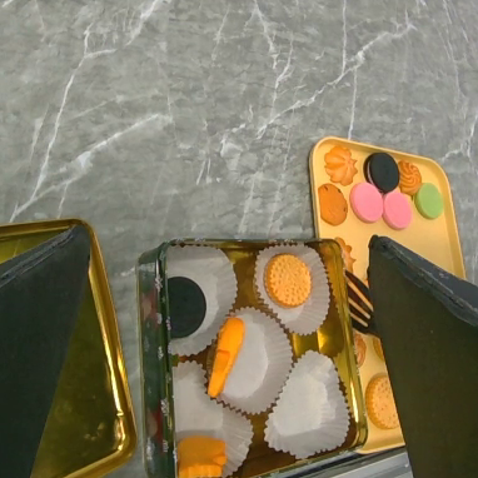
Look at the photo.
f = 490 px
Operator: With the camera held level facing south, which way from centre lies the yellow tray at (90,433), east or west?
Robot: east
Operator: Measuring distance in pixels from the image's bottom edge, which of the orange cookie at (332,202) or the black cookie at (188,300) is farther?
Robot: the orange cookie
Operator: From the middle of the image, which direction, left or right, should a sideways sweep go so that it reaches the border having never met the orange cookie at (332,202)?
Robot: left
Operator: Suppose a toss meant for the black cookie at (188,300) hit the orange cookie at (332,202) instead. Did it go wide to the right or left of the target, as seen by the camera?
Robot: right
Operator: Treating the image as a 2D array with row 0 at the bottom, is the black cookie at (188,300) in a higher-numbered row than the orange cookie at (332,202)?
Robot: no
